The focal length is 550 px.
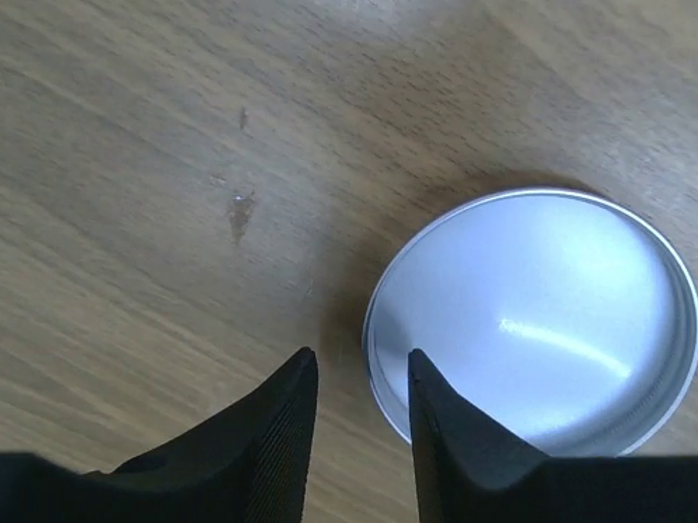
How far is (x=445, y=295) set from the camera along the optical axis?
0.147 meters

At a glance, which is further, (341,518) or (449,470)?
(341,518)

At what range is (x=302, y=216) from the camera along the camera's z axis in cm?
14.7

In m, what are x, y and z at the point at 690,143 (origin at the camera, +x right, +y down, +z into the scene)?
(0.083, -0.029, 0.129)

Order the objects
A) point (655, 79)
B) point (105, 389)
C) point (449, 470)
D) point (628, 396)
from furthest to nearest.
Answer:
point (105, 389) → point (628, 396) → point (655, 79) → point (449, 470)

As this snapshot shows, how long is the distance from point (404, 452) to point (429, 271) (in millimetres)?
61

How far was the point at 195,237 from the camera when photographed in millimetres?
153

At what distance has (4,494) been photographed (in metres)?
0.034

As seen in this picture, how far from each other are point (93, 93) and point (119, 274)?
48 mm

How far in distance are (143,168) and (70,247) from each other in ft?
0.109

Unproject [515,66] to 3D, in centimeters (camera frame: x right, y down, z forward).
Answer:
(3.9, -4.6, 12.9)

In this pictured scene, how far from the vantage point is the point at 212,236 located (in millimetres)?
152

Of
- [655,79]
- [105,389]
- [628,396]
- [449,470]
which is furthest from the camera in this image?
[105,389]

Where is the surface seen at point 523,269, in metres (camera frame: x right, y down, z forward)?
(0.046, 0.002, 0.141)

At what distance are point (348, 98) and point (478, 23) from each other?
3.5 cm

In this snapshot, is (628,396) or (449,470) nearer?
(449,470)

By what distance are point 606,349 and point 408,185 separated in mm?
70

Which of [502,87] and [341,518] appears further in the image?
[341,518]

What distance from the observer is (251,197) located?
0.147 meters

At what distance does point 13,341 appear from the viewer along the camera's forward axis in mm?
171

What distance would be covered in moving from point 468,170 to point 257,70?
0.187 ft

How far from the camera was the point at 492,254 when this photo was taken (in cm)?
14.1

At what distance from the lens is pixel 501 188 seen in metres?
0.138
